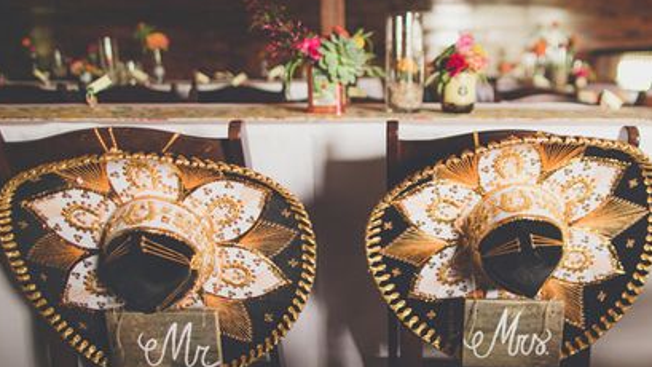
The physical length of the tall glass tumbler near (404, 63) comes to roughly 0.2 meters.
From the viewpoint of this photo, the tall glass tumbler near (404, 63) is 1.8 meters away.
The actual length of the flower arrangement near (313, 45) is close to 0.3 meters.
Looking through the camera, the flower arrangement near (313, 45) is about 1.7 meters away.
